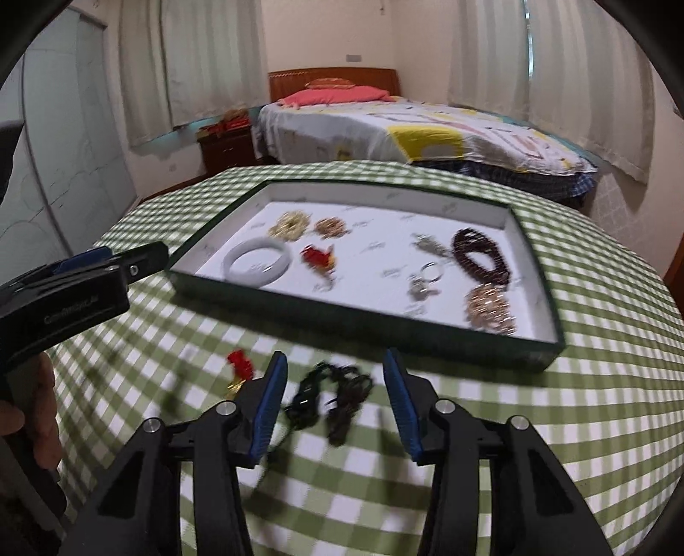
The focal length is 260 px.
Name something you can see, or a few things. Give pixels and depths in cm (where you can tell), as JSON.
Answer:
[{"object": "white jade bangle", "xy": [257, 261]}, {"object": "small red charm", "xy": [240, 364], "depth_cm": 15.6}, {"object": "shallow dark-green cardboard tray", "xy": [428, 325], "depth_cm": 13.9}, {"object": "dark beaded bracelet", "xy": [481, 255]}, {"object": "tangled black necklace", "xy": [329, 394]}]

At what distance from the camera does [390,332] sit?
0.15 meters

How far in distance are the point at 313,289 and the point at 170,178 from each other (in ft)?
8.46

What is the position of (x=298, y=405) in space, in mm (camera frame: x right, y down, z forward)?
(-19, 61, 133)

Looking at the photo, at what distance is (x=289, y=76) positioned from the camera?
1749mm

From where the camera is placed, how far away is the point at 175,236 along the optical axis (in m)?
0.32

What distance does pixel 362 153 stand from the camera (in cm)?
59.0

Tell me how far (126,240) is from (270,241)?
0.32 metres

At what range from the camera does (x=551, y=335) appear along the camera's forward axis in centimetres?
13.3

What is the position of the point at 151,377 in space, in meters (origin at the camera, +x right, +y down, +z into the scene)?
(-0.140, 0.065, 0.159)

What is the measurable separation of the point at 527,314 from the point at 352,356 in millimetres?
152

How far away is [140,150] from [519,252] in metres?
2.74

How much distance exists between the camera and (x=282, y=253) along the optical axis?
248mm

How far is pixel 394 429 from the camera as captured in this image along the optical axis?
12.9cm

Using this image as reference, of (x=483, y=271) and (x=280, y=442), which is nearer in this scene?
(x=280, y=442)

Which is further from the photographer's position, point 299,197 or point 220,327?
point 299,197

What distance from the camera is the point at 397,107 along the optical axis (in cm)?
104.3

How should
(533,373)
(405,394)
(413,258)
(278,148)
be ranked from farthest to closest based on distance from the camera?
1. (278,148)
2. (413,258)
3. (533,373)
4. (405,394)
